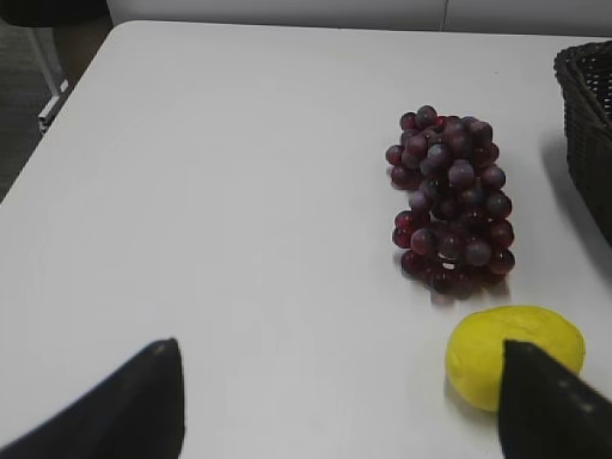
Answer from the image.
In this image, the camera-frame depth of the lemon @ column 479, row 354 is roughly 0.311 meters.
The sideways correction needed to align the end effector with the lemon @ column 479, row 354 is 0.076 meters to the right.
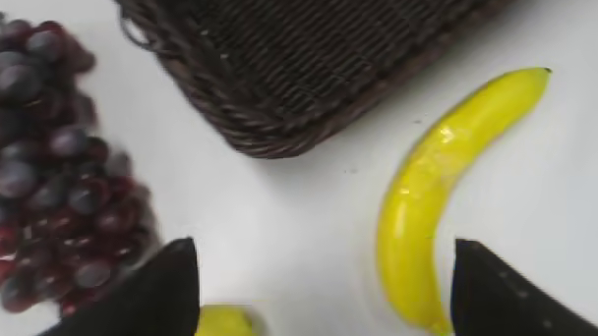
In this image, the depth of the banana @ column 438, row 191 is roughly 0.307 meters.
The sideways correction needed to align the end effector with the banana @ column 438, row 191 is 0.074 meters to the right.
